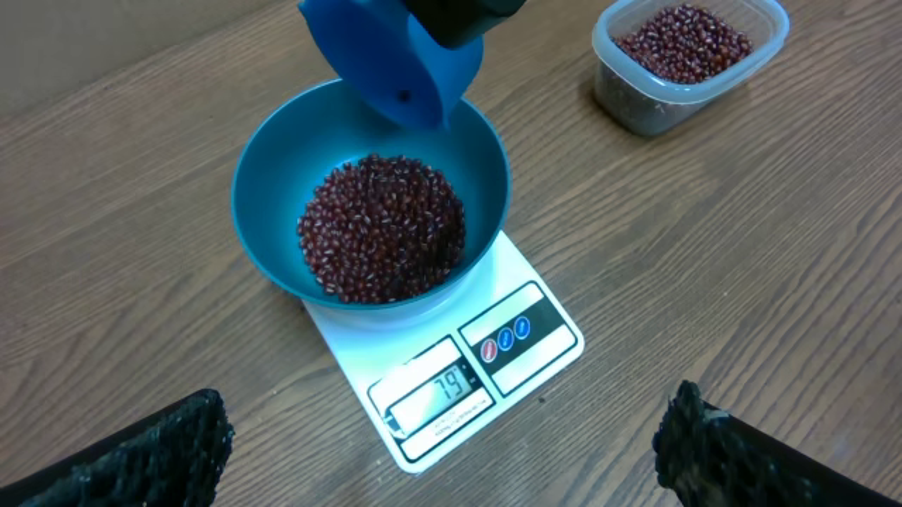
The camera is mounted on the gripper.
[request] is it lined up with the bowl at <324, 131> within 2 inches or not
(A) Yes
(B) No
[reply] B
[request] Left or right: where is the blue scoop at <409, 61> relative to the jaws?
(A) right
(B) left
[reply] B
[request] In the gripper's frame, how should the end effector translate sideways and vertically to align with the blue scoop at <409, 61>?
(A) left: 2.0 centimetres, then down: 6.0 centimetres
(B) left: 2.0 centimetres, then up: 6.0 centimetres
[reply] B
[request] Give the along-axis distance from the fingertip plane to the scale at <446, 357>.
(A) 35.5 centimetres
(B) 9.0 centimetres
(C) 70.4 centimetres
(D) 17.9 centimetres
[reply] D
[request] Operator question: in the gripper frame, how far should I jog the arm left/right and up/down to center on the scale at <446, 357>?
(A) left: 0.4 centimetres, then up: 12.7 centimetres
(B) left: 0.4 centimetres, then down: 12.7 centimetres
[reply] B
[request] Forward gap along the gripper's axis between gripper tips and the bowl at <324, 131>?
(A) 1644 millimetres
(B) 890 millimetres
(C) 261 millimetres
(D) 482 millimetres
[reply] C
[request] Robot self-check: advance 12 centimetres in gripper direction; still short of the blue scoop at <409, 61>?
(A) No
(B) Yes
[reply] B
